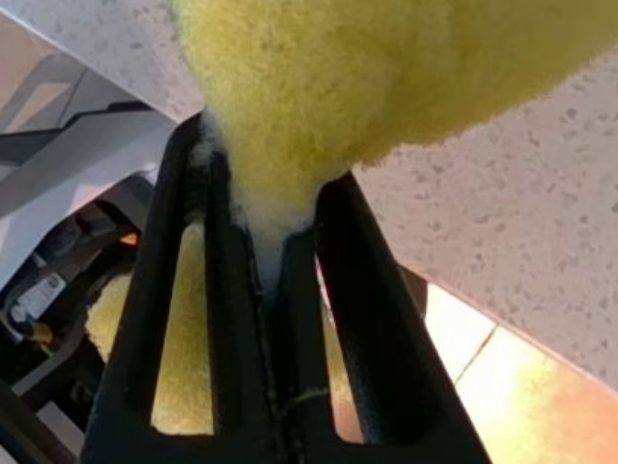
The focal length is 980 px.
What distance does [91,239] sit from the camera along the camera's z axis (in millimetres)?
1068

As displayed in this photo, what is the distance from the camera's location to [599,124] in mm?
323

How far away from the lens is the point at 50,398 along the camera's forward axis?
3.313 ft

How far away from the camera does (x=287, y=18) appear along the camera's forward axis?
0.102 m

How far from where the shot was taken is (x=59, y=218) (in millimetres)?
1047

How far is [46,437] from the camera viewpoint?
501 mm

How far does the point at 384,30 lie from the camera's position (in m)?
0.105
